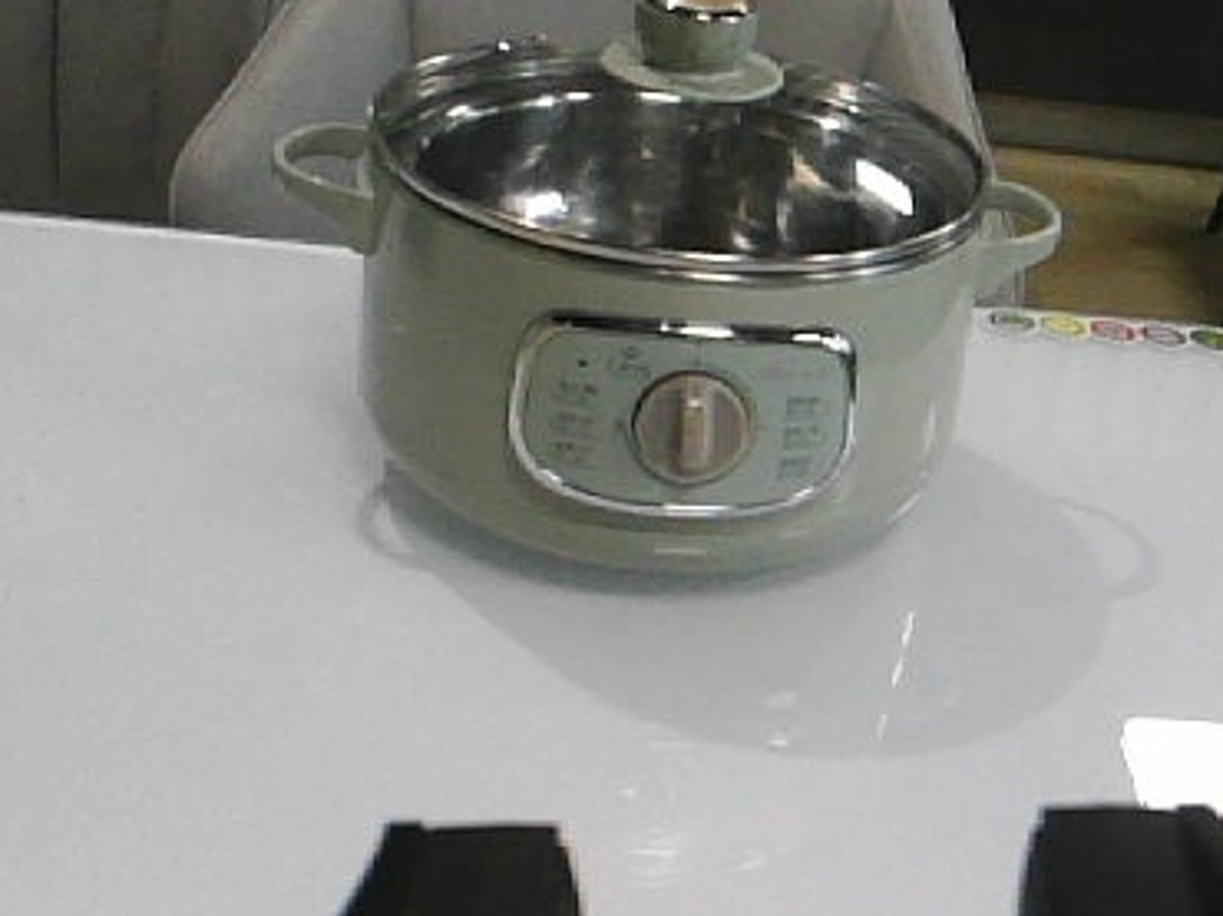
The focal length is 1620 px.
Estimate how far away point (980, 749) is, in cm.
56.4
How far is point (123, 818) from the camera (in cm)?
48.8
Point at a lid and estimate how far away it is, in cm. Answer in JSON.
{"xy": [672, 150], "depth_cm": 59.2}
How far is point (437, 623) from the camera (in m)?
0.59
